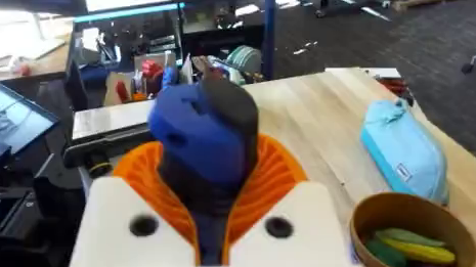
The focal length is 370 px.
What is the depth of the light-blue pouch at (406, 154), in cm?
68.9
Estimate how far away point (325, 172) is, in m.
0.740
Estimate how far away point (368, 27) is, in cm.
351.8
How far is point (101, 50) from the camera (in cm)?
294.4
